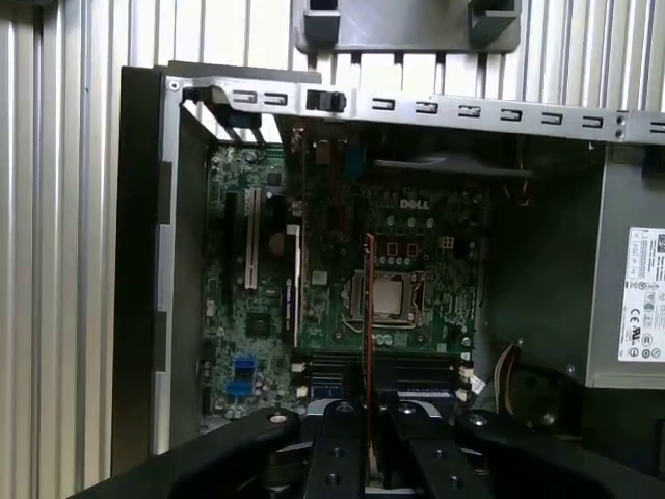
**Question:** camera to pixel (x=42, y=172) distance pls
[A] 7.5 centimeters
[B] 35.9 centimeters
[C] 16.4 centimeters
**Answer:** [B]

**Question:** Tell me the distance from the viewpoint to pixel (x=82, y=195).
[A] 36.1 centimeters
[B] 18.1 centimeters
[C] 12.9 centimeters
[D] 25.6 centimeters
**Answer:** [A]

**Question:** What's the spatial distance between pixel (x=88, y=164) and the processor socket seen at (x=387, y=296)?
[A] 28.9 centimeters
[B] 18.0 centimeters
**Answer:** [A]

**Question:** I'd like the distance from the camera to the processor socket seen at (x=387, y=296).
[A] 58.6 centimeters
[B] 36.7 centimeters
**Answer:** [B]

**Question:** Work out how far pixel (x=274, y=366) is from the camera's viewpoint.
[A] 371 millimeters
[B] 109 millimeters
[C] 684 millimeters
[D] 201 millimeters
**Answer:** [A]

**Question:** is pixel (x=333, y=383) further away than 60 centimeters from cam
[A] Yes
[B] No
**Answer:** [B]

